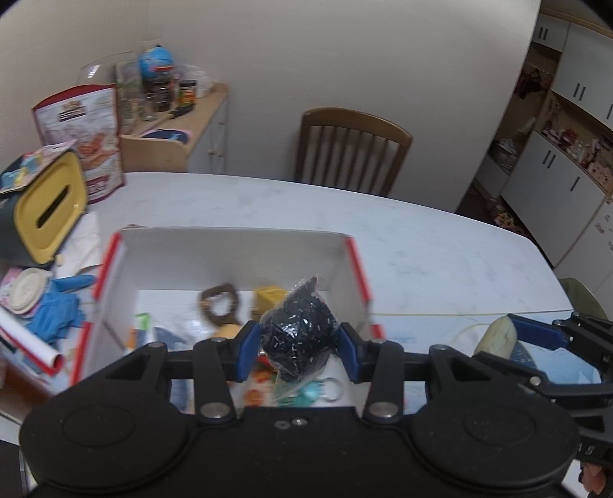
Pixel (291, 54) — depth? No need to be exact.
86 centimetres
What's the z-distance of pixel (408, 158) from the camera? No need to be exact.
122 centimetres
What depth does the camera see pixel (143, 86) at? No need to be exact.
73 centimetres
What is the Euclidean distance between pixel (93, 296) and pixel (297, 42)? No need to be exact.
105 centimetres
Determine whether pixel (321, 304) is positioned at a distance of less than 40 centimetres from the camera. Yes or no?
yes
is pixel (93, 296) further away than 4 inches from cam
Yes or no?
yes
